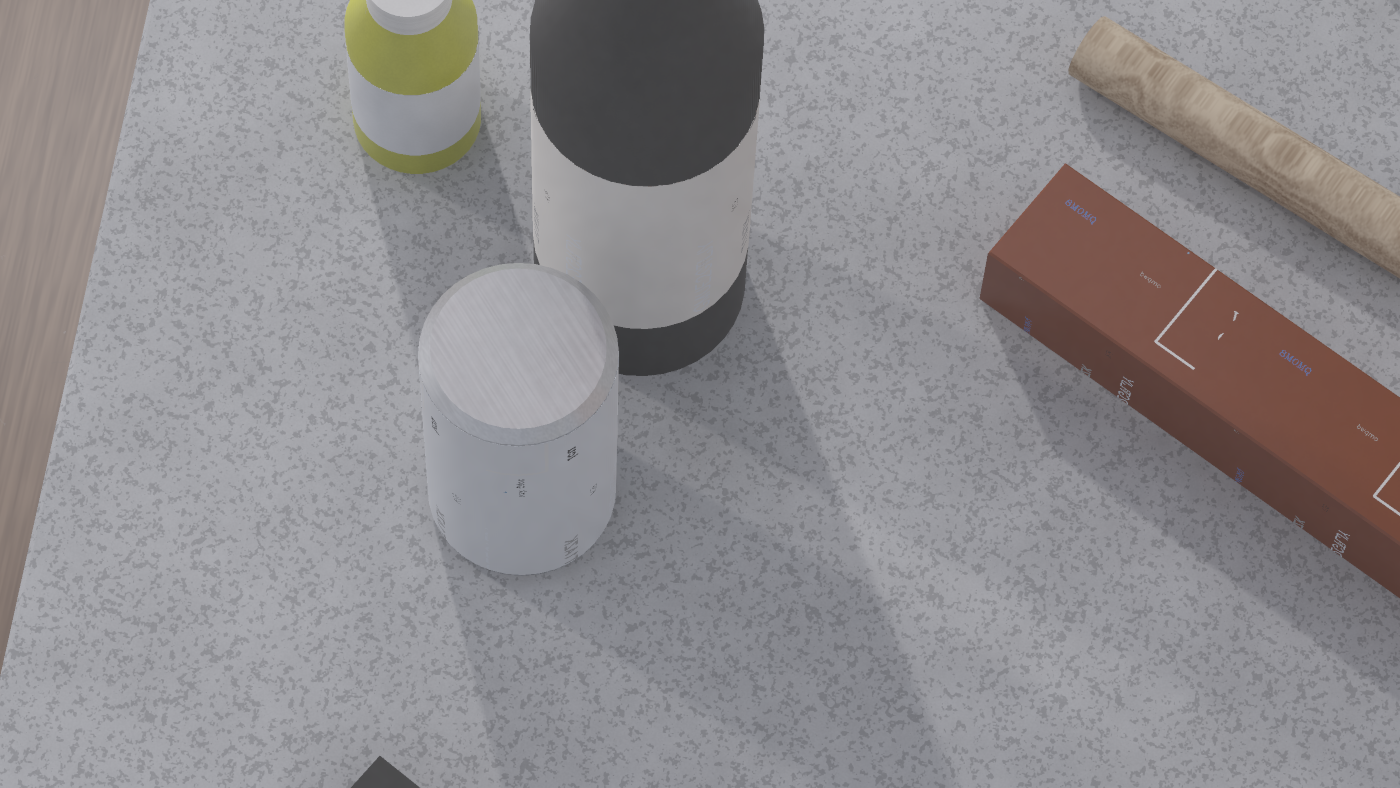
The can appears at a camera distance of 1.52 meters.
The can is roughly 0.06 meters across.
